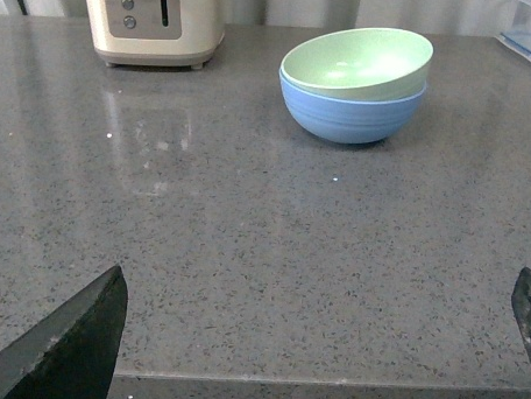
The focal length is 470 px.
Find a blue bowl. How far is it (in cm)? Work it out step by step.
Pixel: (351, 121)
Edge pixels: (287, 106), (412, 115)
Size in the image = sqrt((412 - 287)^2 + (115 - 106)^2) = 125 px
Physical size ≈ 11.0 cm
Depth = focal length * physical size / size in the image = 470 * 11.0 / 125 = 41.4 cm
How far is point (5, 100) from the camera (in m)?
0.490
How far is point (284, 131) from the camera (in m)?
0.448
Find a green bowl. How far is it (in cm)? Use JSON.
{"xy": [361, 63], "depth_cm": 47.7}
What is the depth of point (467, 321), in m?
0.257
